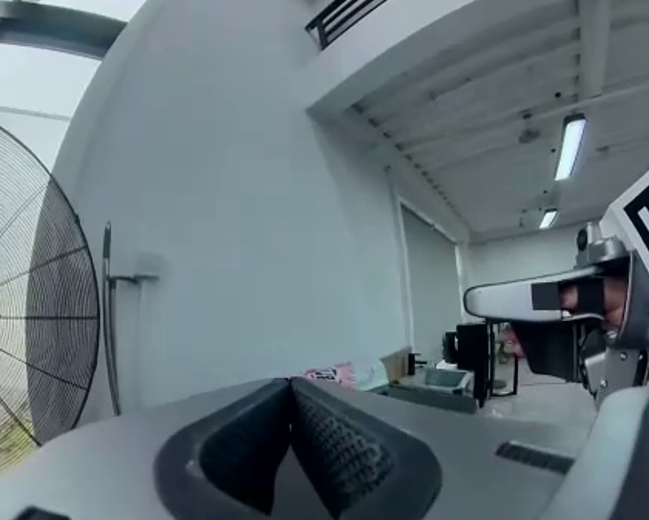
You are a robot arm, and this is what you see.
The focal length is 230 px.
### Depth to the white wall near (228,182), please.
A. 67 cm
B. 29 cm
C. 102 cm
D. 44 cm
C

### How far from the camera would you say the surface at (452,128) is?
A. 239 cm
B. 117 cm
A

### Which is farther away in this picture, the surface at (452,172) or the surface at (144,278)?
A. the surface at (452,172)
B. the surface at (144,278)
A

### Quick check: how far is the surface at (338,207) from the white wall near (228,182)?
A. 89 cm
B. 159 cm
A

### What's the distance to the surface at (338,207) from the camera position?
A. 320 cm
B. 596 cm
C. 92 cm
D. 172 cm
D

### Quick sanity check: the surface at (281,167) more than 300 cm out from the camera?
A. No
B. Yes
A

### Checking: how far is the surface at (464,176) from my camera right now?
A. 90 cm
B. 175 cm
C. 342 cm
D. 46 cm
C

